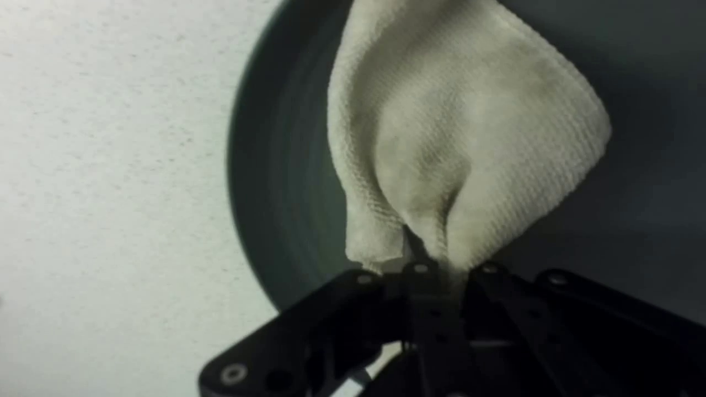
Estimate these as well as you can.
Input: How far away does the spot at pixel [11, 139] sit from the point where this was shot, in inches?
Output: 10.9 in
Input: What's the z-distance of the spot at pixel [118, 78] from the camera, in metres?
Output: 0.226 m
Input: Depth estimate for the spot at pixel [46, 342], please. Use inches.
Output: 15.8 in
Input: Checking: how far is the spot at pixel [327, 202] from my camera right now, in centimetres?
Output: 21.8 cm
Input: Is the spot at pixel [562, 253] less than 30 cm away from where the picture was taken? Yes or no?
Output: yes
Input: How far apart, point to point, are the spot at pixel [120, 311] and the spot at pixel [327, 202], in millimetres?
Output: 235 mm
